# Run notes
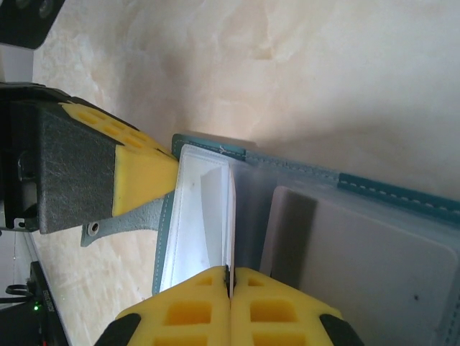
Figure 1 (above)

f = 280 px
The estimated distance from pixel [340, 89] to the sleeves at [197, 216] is 86 millimetres.
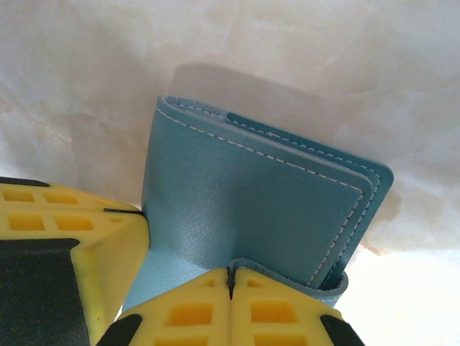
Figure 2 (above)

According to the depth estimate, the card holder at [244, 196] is 86 millimetres from the camera.
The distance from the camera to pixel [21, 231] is 71 millimetres.
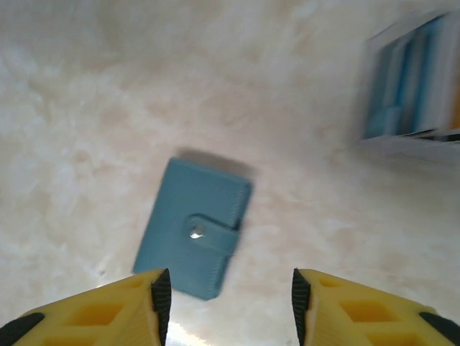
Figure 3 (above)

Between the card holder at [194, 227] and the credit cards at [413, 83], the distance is 201 millimetres.
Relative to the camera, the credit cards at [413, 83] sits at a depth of 208 millimetres.
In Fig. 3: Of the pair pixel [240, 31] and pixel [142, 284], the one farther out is pixel [240, 31].
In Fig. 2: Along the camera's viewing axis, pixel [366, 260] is 107 millimetres out.
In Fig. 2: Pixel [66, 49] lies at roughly 106 millimetres from the camera.
